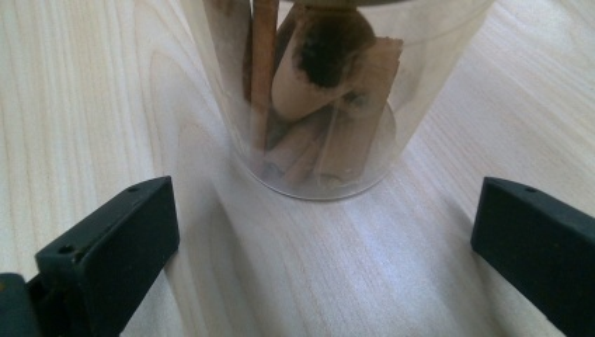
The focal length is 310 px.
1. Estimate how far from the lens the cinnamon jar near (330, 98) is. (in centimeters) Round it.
6 cm
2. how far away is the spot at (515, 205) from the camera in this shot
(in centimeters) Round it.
7 cm
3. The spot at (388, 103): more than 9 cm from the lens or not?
no
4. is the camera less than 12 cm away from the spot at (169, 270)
yes
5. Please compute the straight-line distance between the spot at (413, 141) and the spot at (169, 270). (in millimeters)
93 mm
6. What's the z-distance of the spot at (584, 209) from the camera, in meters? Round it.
0.10 m
